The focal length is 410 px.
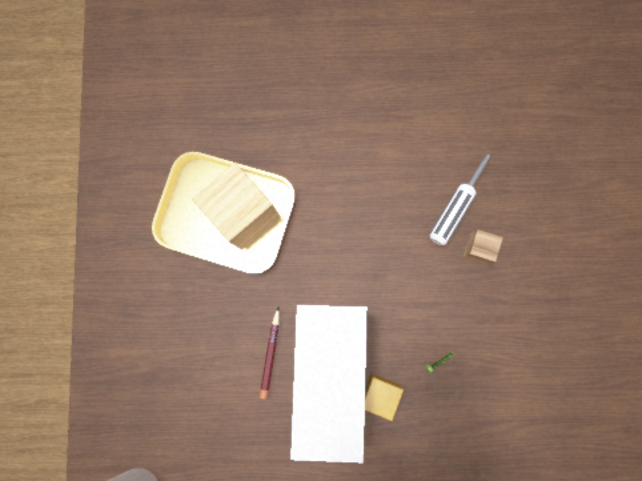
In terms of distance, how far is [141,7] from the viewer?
0.526m

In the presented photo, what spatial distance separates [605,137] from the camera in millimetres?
468

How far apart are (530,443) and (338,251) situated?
29.1cm

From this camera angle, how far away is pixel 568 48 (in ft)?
1.602

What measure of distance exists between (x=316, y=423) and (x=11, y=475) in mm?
1353

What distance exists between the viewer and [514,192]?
1.518 feet

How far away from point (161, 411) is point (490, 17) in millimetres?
589

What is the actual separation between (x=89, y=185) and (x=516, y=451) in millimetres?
561

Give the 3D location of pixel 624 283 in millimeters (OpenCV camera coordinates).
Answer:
(334, 47, 439)

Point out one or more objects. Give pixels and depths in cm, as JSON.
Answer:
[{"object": "tray", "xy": [195, 229], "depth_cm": 47.2}, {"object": "block", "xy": [329, 384], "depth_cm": 34.5}, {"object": "pencil", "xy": [269, 357], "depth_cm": 43.8}, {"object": "bolt", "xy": [438, 363], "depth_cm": 43.0}, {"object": "cube", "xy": [236, 207], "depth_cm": 41.4}]

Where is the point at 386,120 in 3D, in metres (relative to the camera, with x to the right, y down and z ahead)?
(0.077, -0.138, 0.485)

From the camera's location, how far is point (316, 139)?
1.595ft

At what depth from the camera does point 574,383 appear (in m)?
0.424

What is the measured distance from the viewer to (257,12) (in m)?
0.517

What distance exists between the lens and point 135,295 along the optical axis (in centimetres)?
46.6
